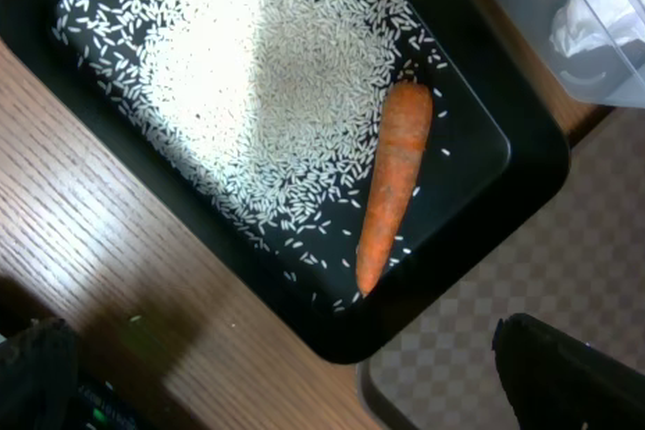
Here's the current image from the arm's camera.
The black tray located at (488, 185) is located 24.0 centimetres from the end effector's fingertips.
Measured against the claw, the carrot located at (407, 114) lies right.
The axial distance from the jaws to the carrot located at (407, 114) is 16.9 centimetres.
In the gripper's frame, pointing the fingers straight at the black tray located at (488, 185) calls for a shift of 13.4 centimetres right and 5.9 centimetres down.
